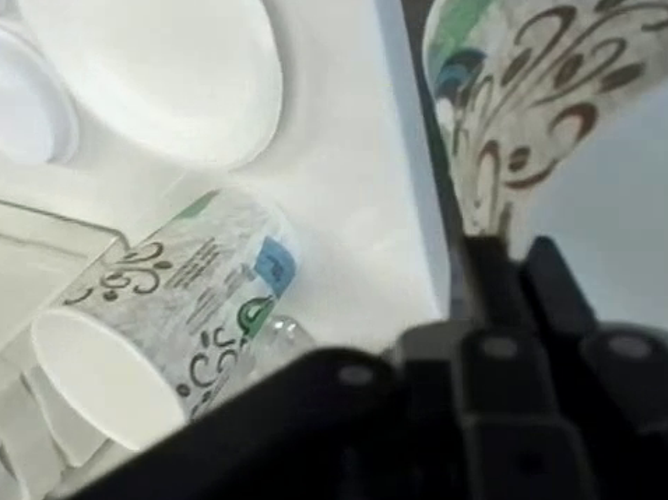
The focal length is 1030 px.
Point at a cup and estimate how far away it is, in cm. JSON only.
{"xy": [141, 340], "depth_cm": 42.1}
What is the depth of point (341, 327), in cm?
52.8
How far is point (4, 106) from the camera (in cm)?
53.9
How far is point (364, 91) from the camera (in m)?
0.42
